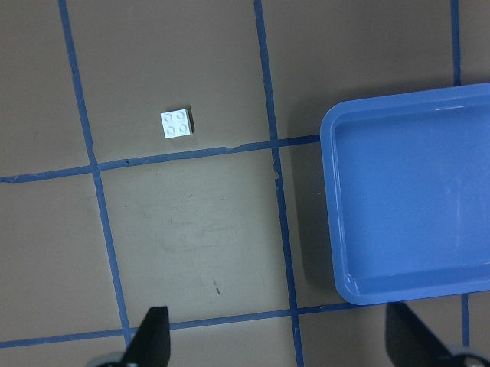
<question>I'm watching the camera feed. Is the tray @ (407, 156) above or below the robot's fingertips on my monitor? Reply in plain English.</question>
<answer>The tray @ (407, 156) appears above the robot's fingertips in the frame.</answer>
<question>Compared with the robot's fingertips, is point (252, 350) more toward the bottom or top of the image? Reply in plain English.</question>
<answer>Point (252, 350) is closer to the bottom edge than the robot's fingertips.</answer>
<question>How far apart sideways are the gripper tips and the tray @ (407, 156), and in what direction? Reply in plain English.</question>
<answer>That's 0.195 metres to the right.</answer>
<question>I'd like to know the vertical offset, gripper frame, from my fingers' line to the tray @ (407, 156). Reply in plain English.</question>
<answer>Shift 0.060 metres up to line up.</answer>
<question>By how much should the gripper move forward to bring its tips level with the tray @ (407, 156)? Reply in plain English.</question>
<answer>Roughly 0.315 metres ahead of the tips.</answer>
